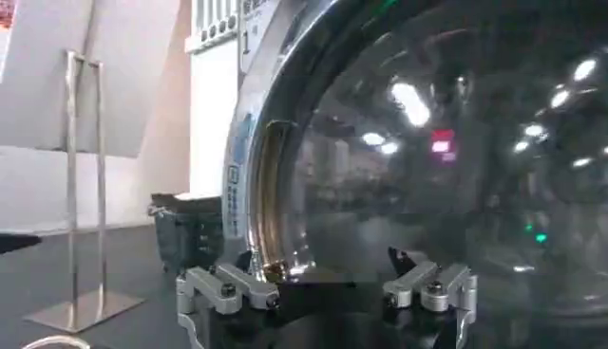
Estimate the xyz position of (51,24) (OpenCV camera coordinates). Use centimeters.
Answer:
(-92.4, -56.5, 112.5)

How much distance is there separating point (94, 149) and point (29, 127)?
0.797 ft

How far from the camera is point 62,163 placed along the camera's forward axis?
3.117 meters

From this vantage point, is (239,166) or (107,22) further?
(107,22)

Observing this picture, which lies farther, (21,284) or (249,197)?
(21,284)

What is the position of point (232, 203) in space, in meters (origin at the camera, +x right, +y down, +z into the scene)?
(-0.094, 0.028, 0.394)

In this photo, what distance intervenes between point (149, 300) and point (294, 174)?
137.2 centimetres

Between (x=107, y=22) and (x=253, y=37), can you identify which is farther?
(x=107, y=22)

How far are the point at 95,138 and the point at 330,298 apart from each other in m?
1.558

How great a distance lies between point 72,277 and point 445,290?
4.953 feet

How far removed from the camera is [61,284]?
5.315 feet

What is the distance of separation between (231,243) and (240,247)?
0.065 ft

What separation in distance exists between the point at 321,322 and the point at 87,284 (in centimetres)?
194.4

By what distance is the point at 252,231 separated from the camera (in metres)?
0.382

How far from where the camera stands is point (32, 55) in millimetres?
1103

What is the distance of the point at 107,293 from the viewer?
146.8 cm

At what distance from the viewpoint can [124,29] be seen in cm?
134.9

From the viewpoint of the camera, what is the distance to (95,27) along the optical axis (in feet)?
4.100

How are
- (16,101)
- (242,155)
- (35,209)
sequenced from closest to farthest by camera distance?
(242,155), (16,101), (35,209)

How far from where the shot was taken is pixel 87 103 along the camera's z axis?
51.25 inches

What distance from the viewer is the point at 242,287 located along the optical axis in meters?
0.142

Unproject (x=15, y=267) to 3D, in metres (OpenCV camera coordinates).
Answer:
(-1.786, 0.533, 1.906)

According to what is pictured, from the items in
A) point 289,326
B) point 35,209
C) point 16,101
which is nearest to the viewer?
point 289,326
